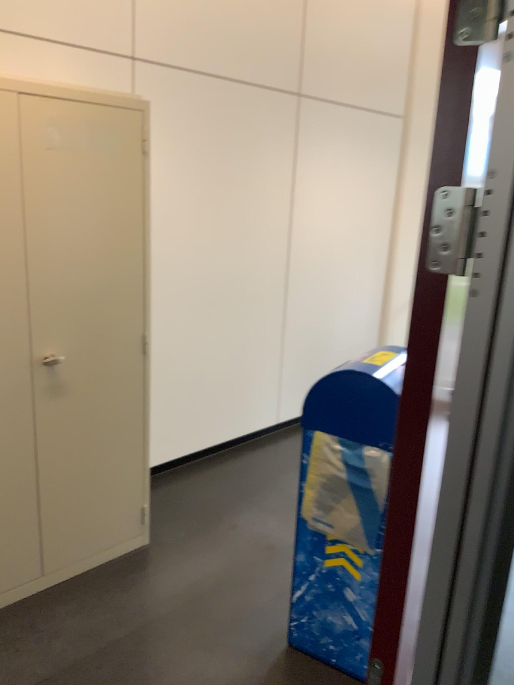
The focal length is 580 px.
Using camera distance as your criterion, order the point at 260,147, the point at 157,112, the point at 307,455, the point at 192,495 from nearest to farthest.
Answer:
1. the point at 307,455
2. the point at 157,112
3. the point at 192,495
4. the point at 260,147

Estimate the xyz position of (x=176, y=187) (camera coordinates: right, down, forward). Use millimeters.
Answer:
(-394, -734, 2859)

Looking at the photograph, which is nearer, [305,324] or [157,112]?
[157,112]

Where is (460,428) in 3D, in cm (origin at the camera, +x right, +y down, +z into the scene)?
(29, 13, 83)

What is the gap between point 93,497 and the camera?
2387 mm

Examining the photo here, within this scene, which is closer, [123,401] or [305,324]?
[123,401]

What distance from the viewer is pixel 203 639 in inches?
81.6

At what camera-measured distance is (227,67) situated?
299 centimetres

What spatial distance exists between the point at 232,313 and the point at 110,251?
1291 mm

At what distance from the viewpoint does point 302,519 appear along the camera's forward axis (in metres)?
1.94

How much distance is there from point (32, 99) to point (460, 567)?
1847 mm

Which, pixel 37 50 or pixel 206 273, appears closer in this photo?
pixel 37 50

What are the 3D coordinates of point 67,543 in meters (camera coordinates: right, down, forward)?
(-0.76, 0.84, 2.33)

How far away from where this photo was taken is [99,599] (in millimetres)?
2246

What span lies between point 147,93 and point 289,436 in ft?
7.51

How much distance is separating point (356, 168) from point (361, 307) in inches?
38.8

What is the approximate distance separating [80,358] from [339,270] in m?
2.24

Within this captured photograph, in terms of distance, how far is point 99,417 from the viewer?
2.33 meters

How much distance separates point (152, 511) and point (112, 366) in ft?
3.03

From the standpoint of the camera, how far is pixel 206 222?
3111 millimetres

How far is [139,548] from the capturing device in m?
2.55

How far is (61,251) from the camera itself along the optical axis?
2061mm

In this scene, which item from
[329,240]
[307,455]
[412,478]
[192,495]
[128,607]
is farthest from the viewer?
[329,240]
